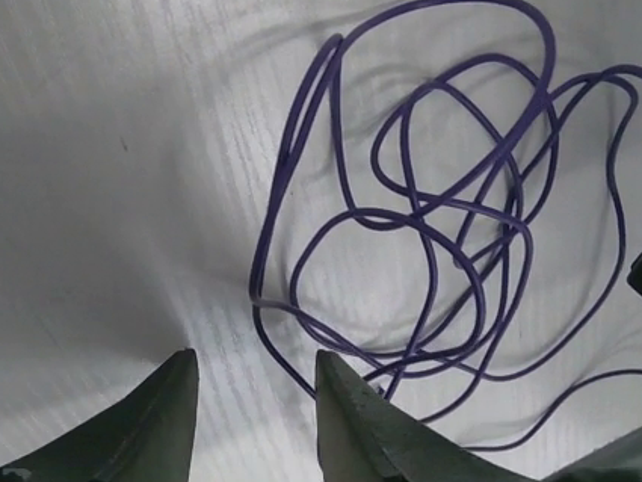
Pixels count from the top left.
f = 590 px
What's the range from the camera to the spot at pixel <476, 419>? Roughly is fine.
The spot at pixel <476, 419> sits about 0.21m away.
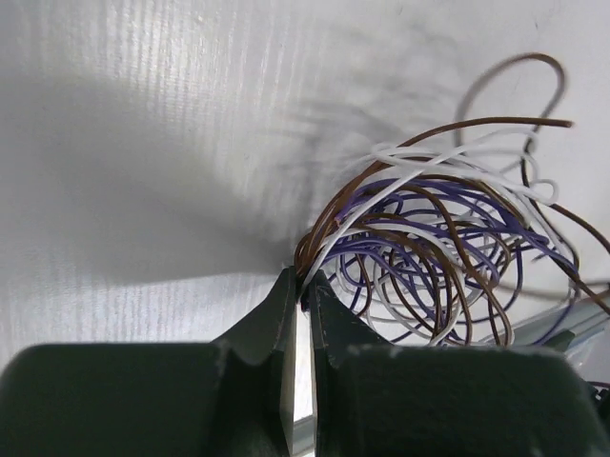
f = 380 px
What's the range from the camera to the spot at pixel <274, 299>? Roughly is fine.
The spot at pixel <274, 299> sits about 0.11m away.
